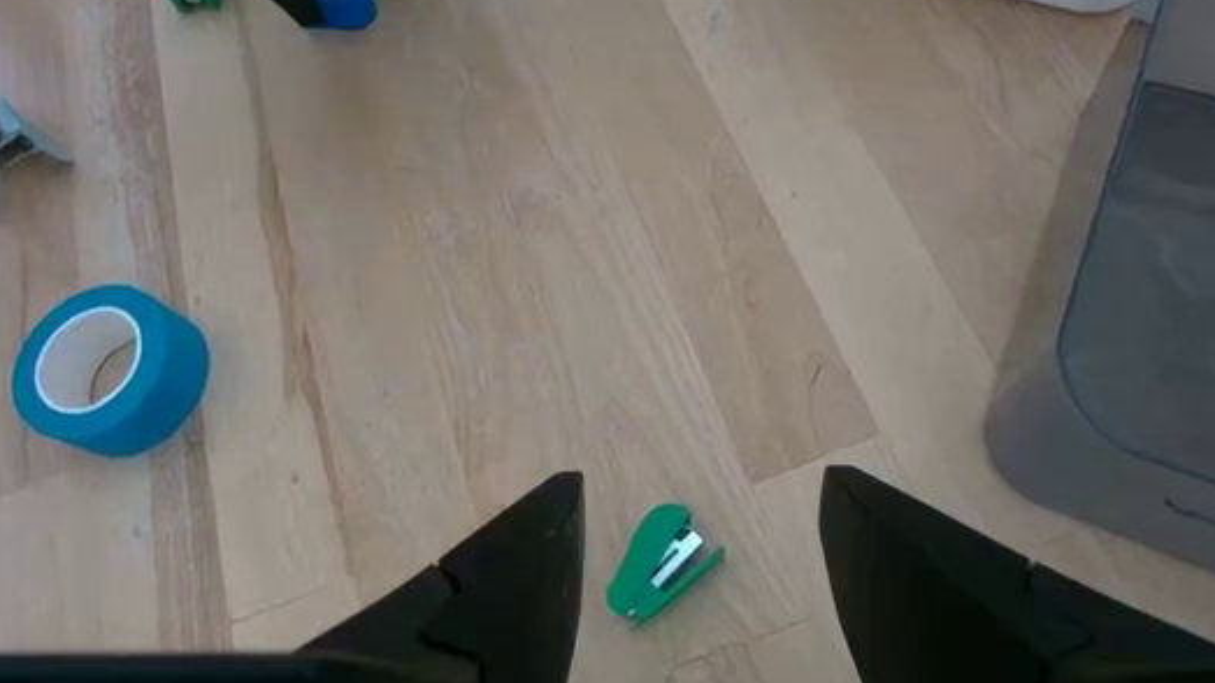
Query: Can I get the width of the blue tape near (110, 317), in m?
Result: 0.065
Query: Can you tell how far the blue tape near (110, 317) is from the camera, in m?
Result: 0.288
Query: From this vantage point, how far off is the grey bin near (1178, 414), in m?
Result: 0.247
